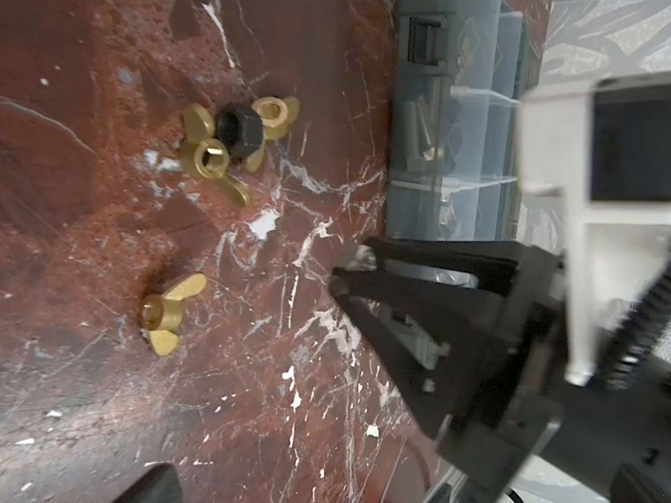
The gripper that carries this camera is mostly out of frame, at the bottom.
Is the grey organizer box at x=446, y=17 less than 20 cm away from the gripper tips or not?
nope
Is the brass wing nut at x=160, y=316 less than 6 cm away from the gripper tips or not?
nope
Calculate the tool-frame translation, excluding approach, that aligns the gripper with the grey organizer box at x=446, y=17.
right: 3.4 cm; up: 8.9 cm
